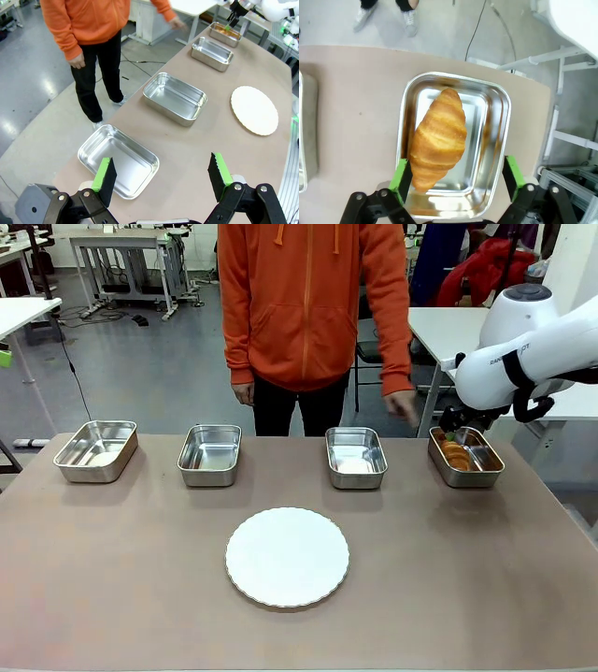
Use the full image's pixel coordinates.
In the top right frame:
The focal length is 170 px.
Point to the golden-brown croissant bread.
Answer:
[439, 137]

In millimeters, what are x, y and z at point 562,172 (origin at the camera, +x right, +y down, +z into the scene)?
(1056, 535, 1251)

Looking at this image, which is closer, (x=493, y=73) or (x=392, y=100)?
(x=392, y=100)

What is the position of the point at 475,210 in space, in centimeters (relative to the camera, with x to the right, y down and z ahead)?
(3.9, 13.8, 21.6)

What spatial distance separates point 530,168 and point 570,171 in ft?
4.901

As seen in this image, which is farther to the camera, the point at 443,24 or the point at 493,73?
the point at 443,24

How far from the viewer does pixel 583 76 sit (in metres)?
1.343

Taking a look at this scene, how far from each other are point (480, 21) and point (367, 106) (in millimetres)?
1195

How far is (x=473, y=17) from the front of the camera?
1109 mm

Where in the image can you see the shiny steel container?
(499,107)

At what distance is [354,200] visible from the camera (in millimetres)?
83

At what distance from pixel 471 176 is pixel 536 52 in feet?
4.456

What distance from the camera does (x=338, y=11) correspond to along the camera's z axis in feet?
3.072

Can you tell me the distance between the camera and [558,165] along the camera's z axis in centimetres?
139.1

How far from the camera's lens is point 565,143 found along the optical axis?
1375mm

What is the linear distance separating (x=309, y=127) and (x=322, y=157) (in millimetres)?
62

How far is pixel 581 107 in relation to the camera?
137.0cm

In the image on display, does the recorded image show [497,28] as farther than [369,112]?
Yes

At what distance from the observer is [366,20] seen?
97.5 cm
